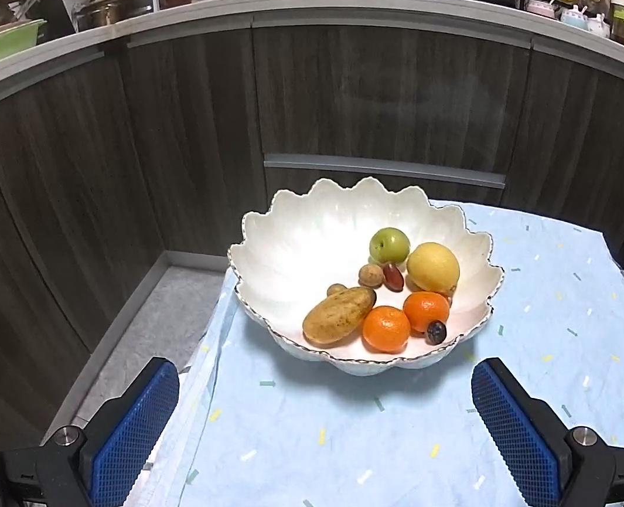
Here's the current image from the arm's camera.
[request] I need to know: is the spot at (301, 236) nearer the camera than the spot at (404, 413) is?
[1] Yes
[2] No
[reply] 2
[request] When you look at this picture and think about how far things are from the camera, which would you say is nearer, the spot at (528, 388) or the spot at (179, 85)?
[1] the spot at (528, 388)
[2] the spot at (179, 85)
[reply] 1
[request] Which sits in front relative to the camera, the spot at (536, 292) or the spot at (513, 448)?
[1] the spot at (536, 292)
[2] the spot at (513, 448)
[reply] 2
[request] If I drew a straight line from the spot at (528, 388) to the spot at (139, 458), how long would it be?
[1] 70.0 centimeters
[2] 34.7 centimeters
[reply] 2
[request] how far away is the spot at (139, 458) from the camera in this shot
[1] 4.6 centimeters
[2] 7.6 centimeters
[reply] 2
